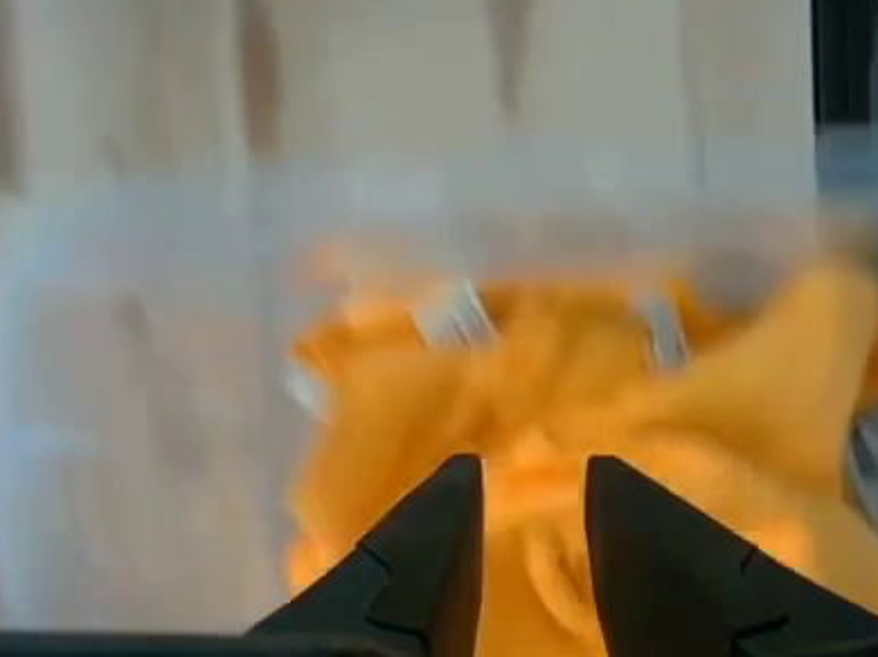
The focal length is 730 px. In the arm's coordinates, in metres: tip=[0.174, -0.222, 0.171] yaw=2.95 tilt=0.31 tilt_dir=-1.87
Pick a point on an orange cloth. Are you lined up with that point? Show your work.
Orange cloth: at (523, 403)
Spot straight below the gripper: (501, 419)
Gap right in the image ≈ 0.006 m
Gap up in the image ≈ 0.004 m
Image right, in the arm's axes = (cos(yaw), sin(yaw)) = (cos(2.95), sin(2.95)) = (-0.982, 0.190)
Image up, in the arm's axes = (-sin(yaw), cos(yaw)) = (-0.190, -0.982)
Move = gap right × image right + gap up × image up = 0.006 × (-0.982, 0.190) + 0.004 × (-0.190, -0.982) = (-0.007, -0.003) m
New position = tip + move = (0.174, -0.222) + (-0.007, -0.003) = (0.167, -0.225) m
Distance to move = √((-0.007)² + (-0.003)²) = 0.008 m
Lined up (within 0.02 m)? 0.008 < 0.02, so yes
